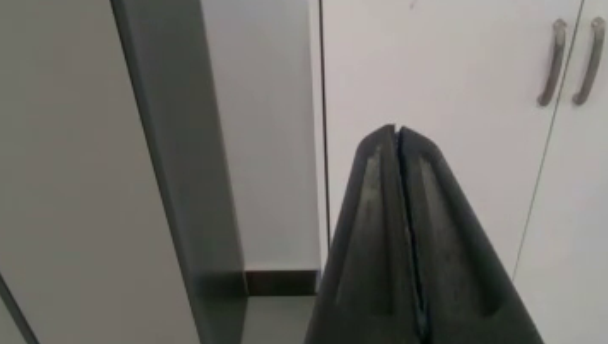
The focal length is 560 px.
[request] camera to the surface at (520, 21) distance pls
(in centimetres) Format: JSON
[reply] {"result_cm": 49.3}
[request] farther from camera: the surface at (265, 180) than the surface at (33, 93)? Format: JSON
[reply] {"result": true}
[request] How far away does the surface at (588, 2) sit from the point where this was shot (centimetres)? Format: JSON
[reply] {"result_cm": 47.8}
[request] How far into the scene is the surface at (590, 296), counting from the camera (centimetres)? Format: JSON
[reply] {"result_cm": 72.2}
[request] Looking at this photo, what's the depth of the surface at (77, 113) (centimetres)? Format: JSON
[reply] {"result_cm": 56.9}
[request] Depth of the surface at (84, 130) from the viewer (centimetres)? Format: JSON
[reply] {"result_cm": 58.2}
